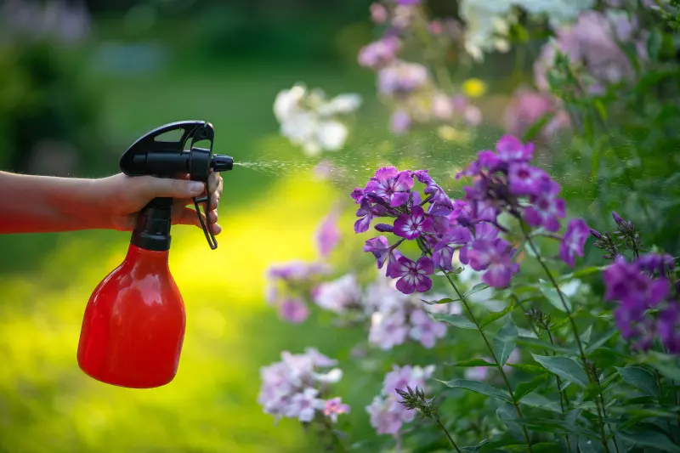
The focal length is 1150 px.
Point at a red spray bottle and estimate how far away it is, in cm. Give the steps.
Position in the image: (144, 274)
Opposite edges: (119, 383), (188, 121)
Size in pixels = √((188 − 119)² + (383 − 121)²) = 271 px
Physical size ≈ 22.7 cm
Distance = focal length × physical size ÷ size in pixels = 1150 × 22.7 ÷ 271 = 96.3 cm
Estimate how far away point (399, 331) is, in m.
1.209
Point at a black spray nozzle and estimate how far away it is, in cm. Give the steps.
Position in the image: (172, 167)
Opposite edges: (152, 248), (188, 121)
Size in pixels = √((188 − 152)² + (248 − 121)²) = 132 px
Physical size ≈ 10.9 cm
Distance = focal length × physical size ÷ size in pixels = 1150 × 10.9 ÷ 132 = 95.0 cm
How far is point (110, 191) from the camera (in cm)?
98.1
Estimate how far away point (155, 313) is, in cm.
96.3
